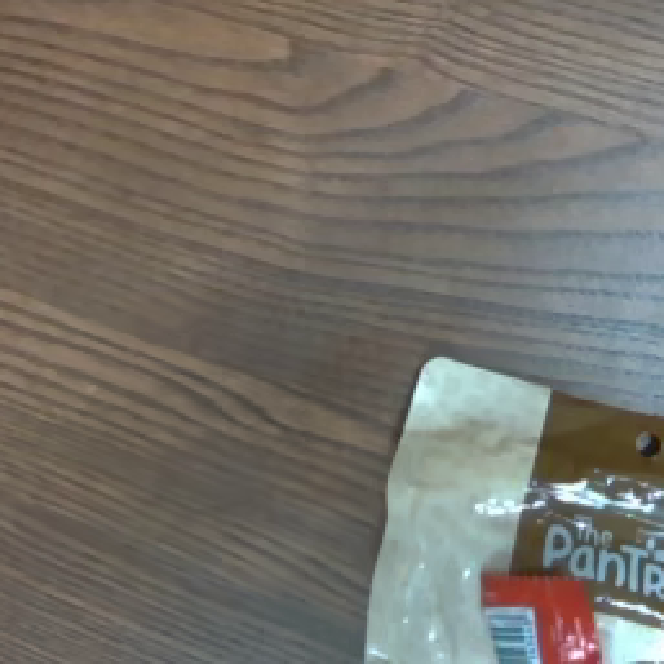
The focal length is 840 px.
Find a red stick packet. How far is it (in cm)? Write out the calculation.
Position in the image: (538, 611)
Opposite edges: (500, 654), (598, 643)
Size in the image = √((598 − 500)² + (654 − 643)²) = 99 px
Physical size ≈ 3.0 cm
Depth = focal length × physical size ÷ size in the image = 840 × 3.0 ÷ 99 = 25.5 cm
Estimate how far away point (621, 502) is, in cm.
27.4
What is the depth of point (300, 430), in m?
0.299
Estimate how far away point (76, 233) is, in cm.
31.8
